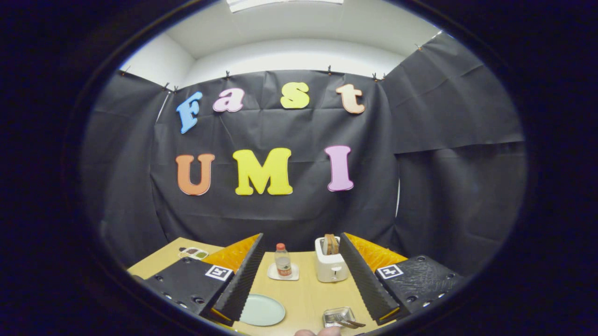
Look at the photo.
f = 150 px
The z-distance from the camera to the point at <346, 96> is 36.1 in.
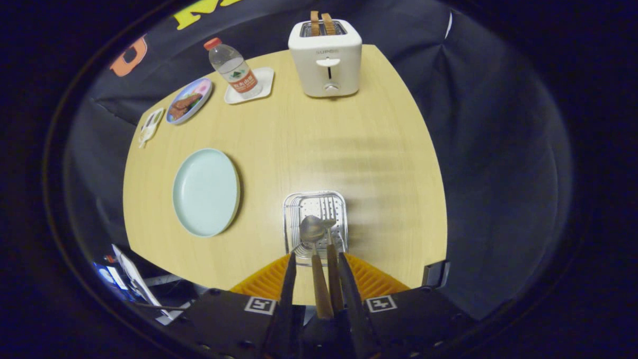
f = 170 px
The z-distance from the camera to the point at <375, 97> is 13.3 in.
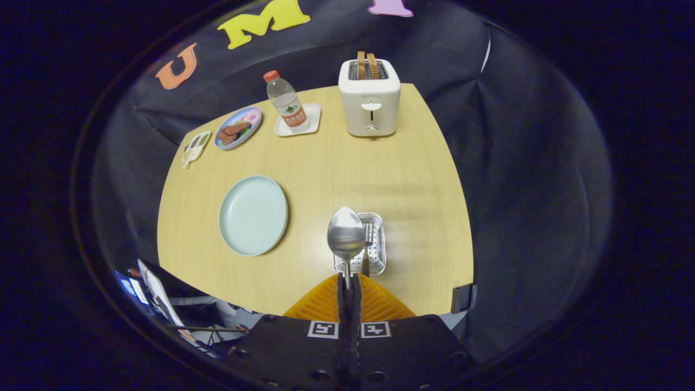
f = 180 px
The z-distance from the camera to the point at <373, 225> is 13.2 in.
